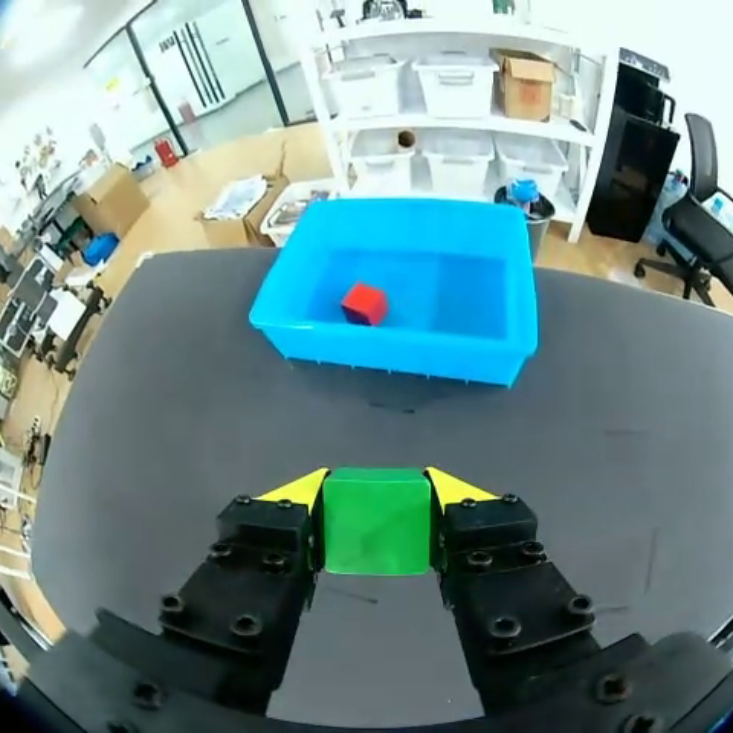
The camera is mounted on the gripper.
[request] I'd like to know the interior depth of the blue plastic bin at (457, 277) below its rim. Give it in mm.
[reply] 67
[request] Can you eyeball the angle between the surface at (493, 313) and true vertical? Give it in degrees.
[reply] 85
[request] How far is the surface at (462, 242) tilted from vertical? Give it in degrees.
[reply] 5
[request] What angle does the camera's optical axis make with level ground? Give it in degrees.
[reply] 60
